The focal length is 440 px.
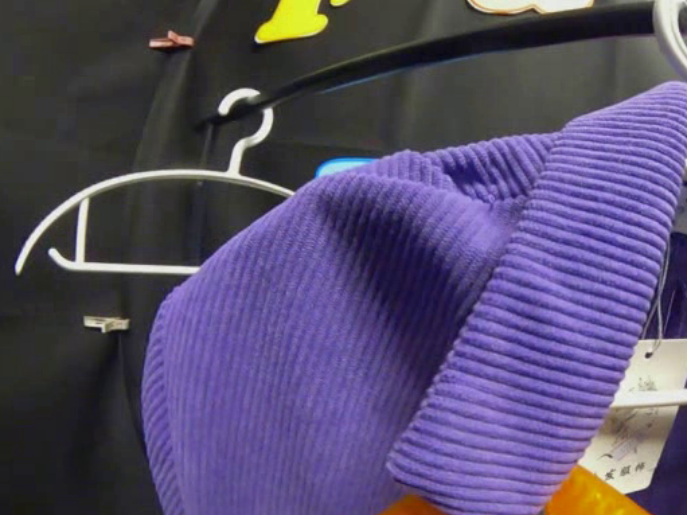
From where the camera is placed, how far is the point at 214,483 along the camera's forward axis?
0.428ft

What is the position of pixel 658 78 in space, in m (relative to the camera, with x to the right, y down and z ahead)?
(0.468, -0.334, 0.487)

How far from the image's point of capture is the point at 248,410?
12.9 cm

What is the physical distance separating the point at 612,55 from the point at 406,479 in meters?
0.74

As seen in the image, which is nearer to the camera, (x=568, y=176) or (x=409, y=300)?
(x=568, y=176)

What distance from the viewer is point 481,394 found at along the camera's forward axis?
78 millimetres

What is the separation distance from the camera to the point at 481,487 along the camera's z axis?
7.2cm

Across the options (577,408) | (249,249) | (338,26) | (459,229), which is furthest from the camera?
(338,26)

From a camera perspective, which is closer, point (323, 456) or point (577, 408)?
point (577, 408)

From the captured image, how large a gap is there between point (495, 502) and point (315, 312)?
74 millimetres

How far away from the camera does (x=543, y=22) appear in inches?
5.75

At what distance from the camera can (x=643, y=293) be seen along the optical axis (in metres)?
0.07

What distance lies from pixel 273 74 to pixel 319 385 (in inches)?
33.55

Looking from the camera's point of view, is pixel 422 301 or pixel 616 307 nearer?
pixel 616 307

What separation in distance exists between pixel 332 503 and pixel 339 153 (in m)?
0.69

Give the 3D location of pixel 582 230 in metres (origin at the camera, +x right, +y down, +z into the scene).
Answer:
(0.049, -0.006, 0.079)

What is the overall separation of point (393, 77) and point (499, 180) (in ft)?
2.25

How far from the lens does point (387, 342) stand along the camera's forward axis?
11.7 cm

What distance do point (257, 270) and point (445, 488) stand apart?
8.5 centimetres

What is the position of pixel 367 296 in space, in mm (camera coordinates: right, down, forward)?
(6, 12, 119)

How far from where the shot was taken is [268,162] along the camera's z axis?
81.5cm

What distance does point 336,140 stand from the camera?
74.6 centimetres

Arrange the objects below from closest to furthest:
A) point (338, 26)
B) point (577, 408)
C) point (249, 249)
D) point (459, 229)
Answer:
point (577, 408) → point (459, 229) → point (249, 249) → point (338, 26)
